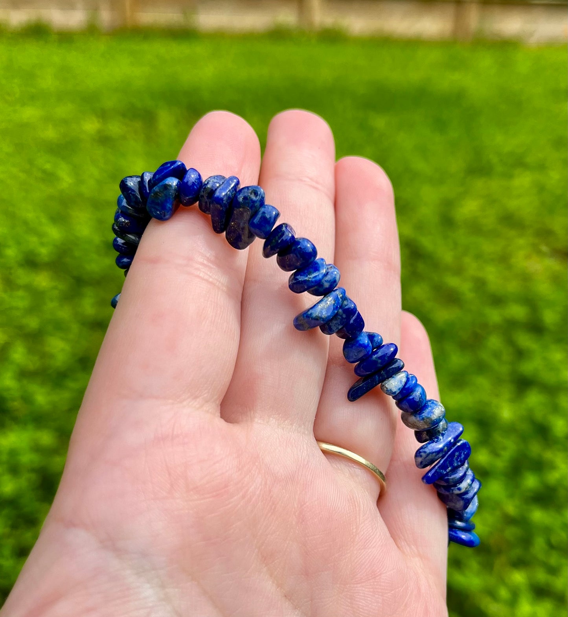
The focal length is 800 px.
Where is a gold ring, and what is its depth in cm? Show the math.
Location: (354, 458)
Edge pixels: (318, 441), (385, 479)
Span in pixels = sqrt((385 - 318)**2 + (479 - 441)**2) = 77 px
True span ~ 1.8 cm
Depth = focal length * true span / span in pixels = 800 * 1.8 / 77 = 18.7 cm
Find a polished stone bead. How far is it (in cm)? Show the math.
Location: (244, 216)
Edge pixels: (234, 248), (252, 185)
Span in pixels = sqrt((252 - 234)**2 + (248 - 185)**2) = 66 px
True span ~ 1.4 cm
Depth = focal length * true span / span in pixels = 800 * 1.4 / 66 = 17.0 cm
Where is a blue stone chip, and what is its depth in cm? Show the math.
Location: (320, 311)
Edge pixels: (296, 329), (344, 292)
Span in pixels = sqrt((344 - 296)**2 + (329 - 292)**2) = 61 px
True span ~ 1.4 cm
Depth = focal length * true span / span in pixels = 800 * 1.4 / 61 = 18.4 cm
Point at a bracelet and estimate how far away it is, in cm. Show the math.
Location: (323, 314)
Edge pixels: (160, 167), (480, 484)
Span in pixels = sqrt((480 - 160)**2 + (484 - 167)**2) = 450 px
True span ~ 10.4 cm
Depth = focal length * true span / span in pixels = 800 * 10.4 / 450 = 18.5 cm
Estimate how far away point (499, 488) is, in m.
0.24
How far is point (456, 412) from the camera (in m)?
0.26
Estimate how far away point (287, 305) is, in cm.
19.1
